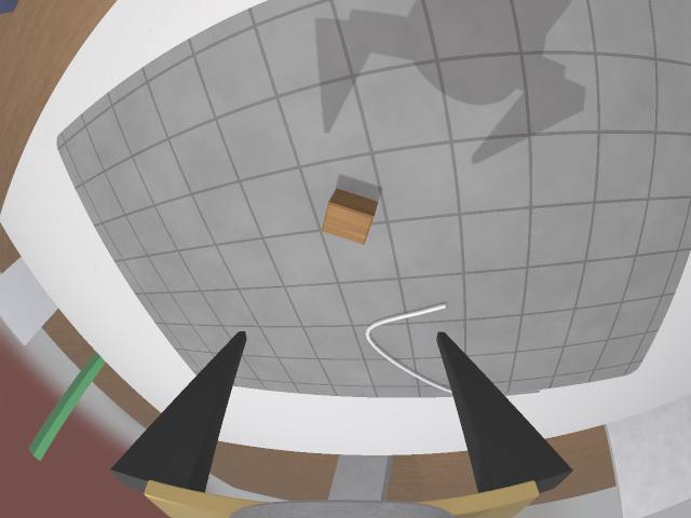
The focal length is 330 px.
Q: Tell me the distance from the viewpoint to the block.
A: 22.4 centimetres
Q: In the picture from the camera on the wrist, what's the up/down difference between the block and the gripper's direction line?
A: up 2.5 centimetres
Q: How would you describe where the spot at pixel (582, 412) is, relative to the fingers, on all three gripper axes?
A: right 34.9 centimetres; down 26.0 centimetres; forward 8.8 centimetres
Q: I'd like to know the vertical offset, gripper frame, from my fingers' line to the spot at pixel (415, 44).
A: up 14.3 centimetres
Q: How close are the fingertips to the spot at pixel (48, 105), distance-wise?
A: 41.9 centimetres
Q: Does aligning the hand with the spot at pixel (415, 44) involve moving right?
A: yes
